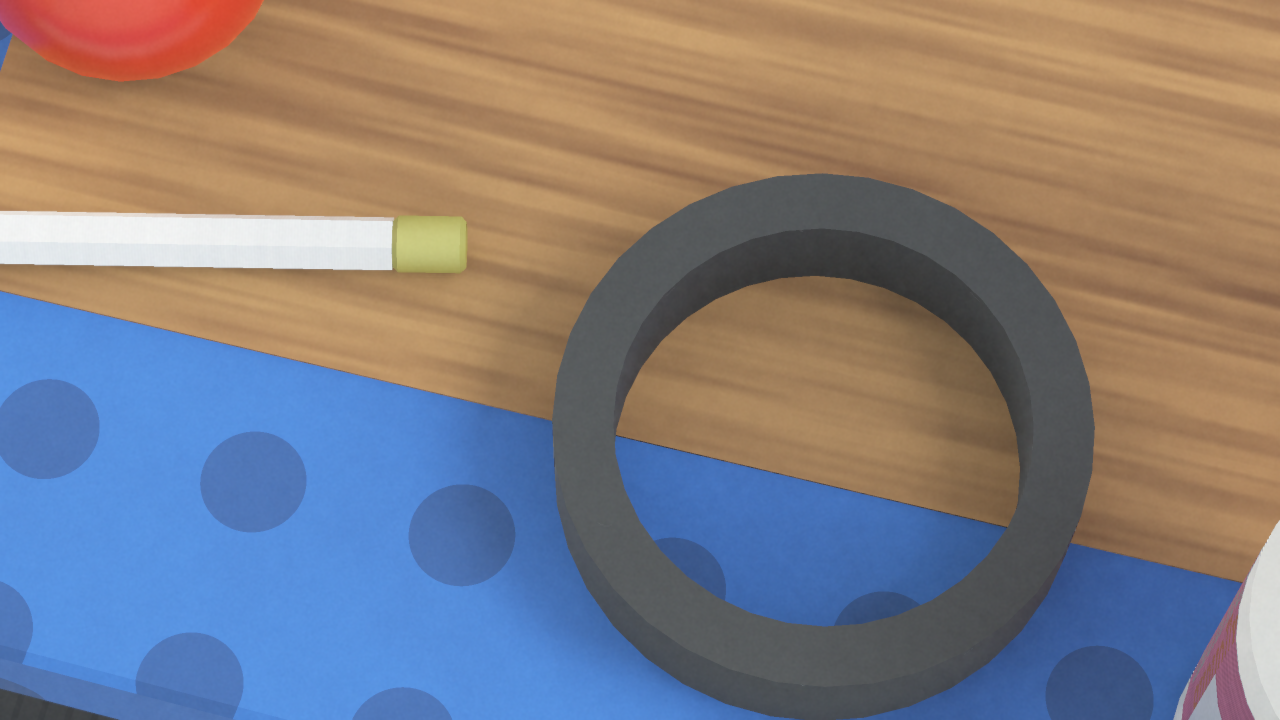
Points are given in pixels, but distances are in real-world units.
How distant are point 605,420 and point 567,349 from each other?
15 millimetres

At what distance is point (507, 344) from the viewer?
700 millimetres

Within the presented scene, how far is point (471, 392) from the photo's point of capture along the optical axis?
0.696m

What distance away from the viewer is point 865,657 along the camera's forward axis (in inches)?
25.76

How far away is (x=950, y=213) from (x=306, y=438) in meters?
0.127

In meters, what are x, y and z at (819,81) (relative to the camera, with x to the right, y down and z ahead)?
(0.035, -0.054, 0.719)

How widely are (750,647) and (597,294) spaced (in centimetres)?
7.2

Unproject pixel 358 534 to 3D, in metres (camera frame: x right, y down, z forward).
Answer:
(-0.052, 0.032, 0.687)

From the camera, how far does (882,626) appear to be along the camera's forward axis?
65.6cm

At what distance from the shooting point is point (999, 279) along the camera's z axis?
679 mm

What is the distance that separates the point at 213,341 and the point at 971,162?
14.9cm

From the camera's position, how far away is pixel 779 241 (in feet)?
2.251

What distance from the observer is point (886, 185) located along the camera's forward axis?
685 millimetres

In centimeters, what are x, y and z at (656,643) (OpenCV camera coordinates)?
(0.3, 5.1, 66.5)

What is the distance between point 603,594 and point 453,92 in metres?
0.109

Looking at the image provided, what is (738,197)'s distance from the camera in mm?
684

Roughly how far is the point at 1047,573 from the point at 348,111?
165mm

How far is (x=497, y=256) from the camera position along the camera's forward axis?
2.315ft
